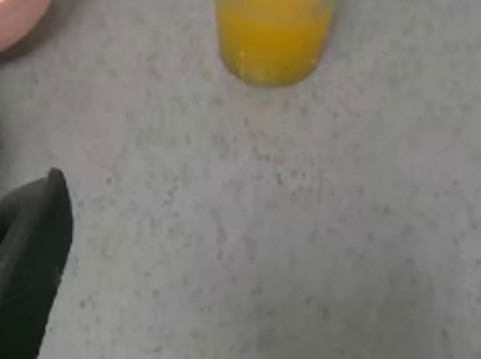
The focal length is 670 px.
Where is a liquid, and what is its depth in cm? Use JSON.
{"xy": [273, 5], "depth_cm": 38.3}
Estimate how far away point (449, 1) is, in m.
0.502
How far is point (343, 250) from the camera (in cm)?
40.6
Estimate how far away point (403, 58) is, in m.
0.475
